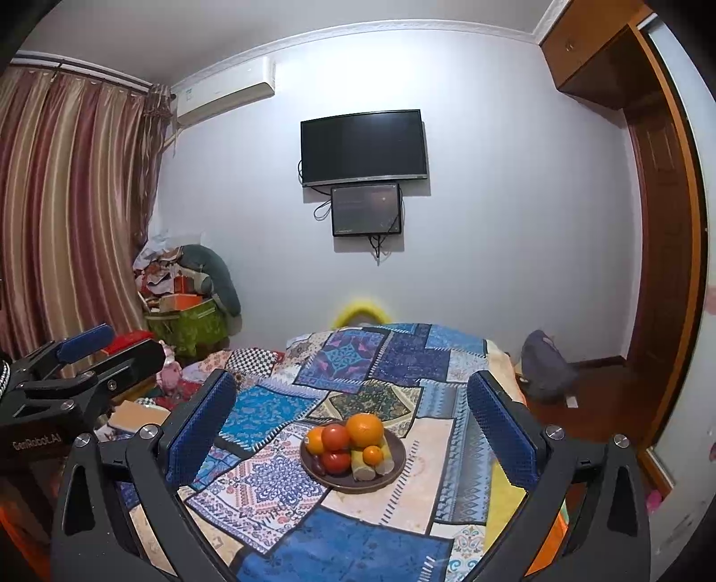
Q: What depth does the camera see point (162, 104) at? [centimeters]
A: Roughly 150 cm from the viewpoint.
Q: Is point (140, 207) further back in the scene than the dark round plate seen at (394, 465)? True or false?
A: true
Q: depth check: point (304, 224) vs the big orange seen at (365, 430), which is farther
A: It would be point (304, 224).
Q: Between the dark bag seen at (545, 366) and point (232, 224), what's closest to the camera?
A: The closer one is the dark bag seen at (545, 366).
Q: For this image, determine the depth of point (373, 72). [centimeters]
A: It's 134 cm away.
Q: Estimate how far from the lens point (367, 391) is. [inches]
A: About 27 in.
